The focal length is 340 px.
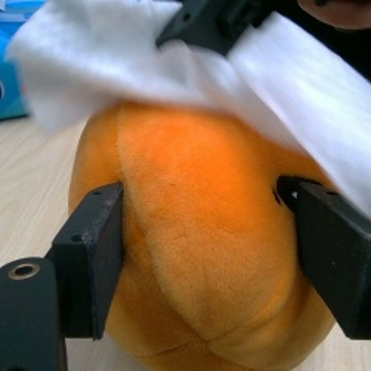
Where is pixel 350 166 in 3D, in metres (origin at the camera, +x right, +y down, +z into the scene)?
(0.047, -0.005, 0.096)

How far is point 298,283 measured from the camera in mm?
91

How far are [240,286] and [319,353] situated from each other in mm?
97

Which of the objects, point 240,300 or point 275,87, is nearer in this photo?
point 240,300

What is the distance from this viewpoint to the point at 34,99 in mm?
105

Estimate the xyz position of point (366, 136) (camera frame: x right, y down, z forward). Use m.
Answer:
(0.053, -0.014, 0.098)

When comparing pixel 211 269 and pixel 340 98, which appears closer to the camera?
pixel 211 269

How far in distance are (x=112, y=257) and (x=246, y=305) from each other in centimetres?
3.4

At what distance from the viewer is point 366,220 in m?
0.08

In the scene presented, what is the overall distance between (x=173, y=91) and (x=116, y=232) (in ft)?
0.16

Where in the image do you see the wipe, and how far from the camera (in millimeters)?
(317,99), 99 millimeters

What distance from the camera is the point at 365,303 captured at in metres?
0.07

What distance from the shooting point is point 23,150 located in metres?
0.25

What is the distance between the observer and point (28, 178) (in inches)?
9.04

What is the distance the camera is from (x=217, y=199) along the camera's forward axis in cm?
8.2

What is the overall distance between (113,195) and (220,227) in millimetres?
28

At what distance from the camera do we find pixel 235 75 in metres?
0.10
